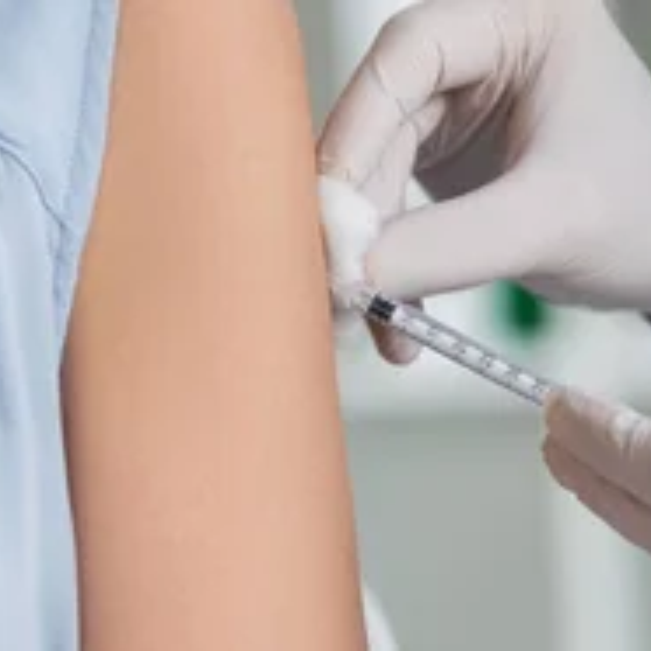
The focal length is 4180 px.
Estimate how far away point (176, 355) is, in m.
0.92
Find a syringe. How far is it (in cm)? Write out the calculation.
Location: (453, 344)
Endpoints: (355, 292), (547, 397)
Size in the image = √((547 − 355)² + (397 − 292)²) = 219 px
Real size ≈ 5.4 cm
Distance from the camera = focal length × real size / size in the image = 4180 × 5.4 / 219 = 103.1 cm
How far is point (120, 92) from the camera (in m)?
0.92
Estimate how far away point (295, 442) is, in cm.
93.8
